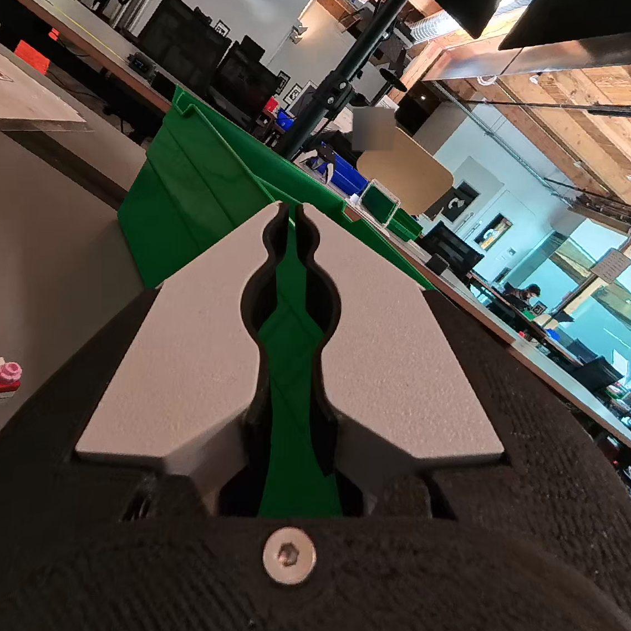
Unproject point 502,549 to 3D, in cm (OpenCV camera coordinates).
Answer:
(2.1, 2.5, 5.7)

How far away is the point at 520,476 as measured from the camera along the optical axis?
0.222 ft

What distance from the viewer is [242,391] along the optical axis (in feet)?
0.250

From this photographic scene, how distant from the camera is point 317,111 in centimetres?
46.9

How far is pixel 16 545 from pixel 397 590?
1.79 inches

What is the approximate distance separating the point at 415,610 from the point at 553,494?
0.026 metres

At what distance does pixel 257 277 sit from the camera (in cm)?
10.0

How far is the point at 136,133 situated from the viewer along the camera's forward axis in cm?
164.2

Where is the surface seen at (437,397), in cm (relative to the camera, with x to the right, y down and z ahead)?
(1.9, 1.2, 7.7)

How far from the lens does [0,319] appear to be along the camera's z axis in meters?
0.180

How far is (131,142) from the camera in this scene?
1.489ft

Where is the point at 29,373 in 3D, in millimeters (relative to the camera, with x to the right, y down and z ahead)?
(-111, 21, 172)

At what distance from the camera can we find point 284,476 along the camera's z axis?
17.0 centimetres

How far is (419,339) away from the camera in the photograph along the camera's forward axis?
8.7cm

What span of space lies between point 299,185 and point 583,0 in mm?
281

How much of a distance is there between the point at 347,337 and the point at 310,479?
9.0cm
